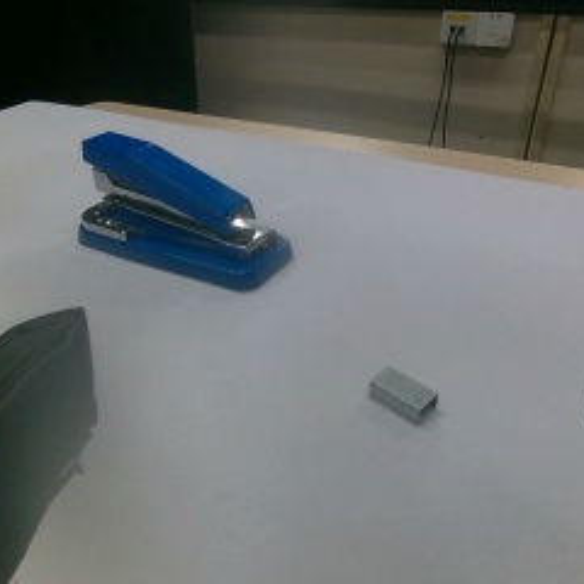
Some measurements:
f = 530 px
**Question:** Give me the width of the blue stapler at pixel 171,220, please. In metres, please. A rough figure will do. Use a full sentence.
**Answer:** The width across the blue stapler at pixel 171,220 works out to 0.06 metres.

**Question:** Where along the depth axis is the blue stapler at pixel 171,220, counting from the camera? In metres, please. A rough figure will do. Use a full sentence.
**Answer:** Measured from the camera, the blue stapler at pixel 171,220 is 0.30 metres away.

